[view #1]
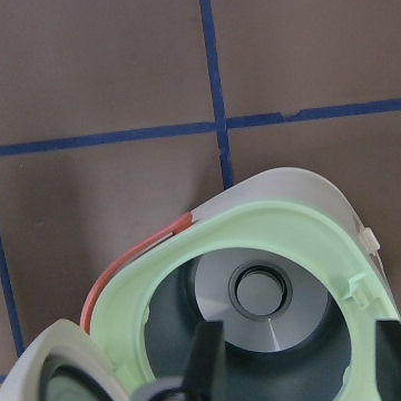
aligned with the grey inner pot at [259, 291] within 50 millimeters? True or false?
false
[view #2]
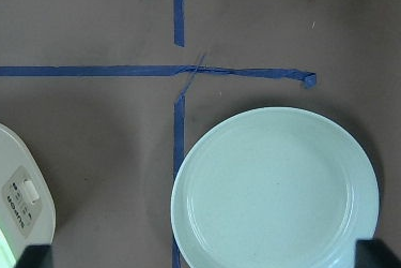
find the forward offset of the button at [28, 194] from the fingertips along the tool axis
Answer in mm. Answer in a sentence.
Along the gripper's pointing direction, the button at [28, 194] lies ahead of the fingertips by 248 millimeters.
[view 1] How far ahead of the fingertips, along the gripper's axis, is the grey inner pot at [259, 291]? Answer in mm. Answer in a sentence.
Counting only the direction the gripper points, the grey inner pot at [259, 291] is ahead of the jaw tips by 258 millimeters.
